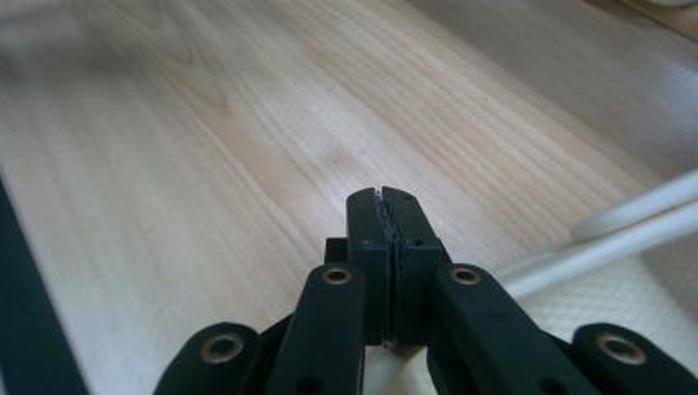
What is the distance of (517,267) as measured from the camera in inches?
4.57

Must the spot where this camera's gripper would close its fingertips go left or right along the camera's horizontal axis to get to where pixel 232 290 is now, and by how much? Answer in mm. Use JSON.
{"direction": "left", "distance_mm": 53}

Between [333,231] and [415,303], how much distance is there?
7.4cm

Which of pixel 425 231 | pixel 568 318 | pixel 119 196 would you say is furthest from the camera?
pixel 119 196

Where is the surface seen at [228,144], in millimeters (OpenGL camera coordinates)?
(-57, 25, -170)

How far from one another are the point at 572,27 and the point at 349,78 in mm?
136

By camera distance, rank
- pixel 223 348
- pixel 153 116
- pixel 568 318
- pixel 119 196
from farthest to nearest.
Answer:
1. pixel 153 116
2. pixel 119 196
3. pixel 568 318
4. pixel 223 348

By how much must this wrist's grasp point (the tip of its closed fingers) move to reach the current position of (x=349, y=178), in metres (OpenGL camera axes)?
(-0.008, 0.015, -0.048)

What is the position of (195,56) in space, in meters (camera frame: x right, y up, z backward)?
(-0.085, 0.078, -0.198)

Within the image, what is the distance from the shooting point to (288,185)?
0.16 meters

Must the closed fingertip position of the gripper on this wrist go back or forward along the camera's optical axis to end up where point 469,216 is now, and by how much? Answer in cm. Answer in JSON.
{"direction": "forward", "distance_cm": 4.0}

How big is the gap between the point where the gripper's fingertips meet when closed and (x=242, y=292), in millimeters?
63

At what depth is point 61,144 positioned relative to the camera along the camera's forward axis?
0.17 meters

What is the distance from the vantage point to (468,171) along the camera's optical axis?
0.16m

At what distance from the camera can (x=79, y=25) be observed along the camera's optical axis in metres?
0.21

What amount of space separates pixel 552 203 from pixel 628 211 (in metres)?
0.05

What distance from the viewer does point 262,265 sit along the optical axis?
0.467 feet

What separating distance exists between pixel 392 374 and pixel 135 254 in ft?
0.37

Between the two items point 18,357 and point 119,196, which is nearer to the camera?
point 18,357

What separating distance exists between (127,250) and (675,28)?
1.010 ft

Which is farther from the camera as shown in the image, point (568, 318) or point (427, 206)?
point (427, 206)

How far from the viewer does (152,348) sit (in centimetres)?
12.8

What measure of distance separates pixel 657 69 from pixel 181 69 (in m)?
0.26

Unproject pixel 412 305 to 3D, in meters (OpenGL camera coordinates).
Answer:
(0.014, -0.024, -0.079)

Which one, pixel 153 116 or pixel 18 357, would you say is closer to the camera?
pixel 18 357

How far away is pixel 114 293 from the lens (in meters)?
0.14

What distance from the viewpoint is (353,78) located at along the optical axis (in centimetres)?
19.0
